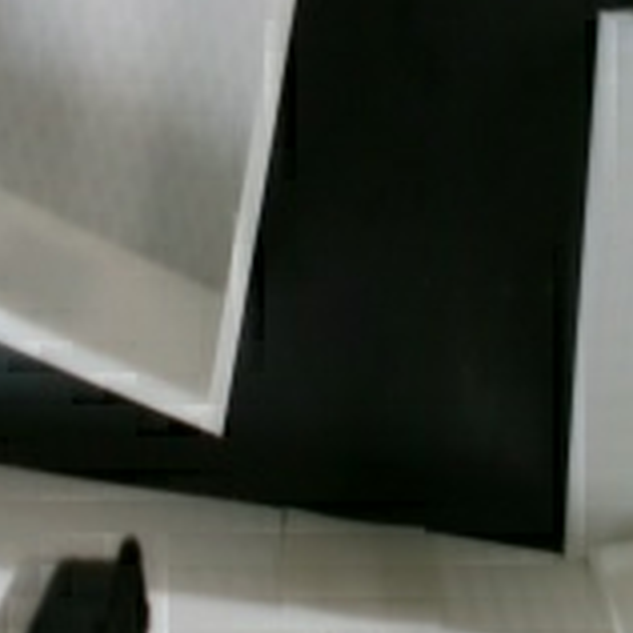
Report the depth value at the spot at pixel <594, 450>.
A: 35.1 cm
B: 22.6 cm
B: 22.6 cm

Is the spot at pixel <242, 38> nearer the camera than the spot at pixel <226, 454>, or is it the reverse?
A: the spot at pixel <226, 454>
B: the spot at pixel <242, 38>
B: the spot at pixel <242, 38>

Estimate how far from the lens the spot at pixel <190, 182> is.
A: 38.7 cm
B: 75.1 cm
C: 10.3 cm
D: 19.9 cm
D: 19.9 cm

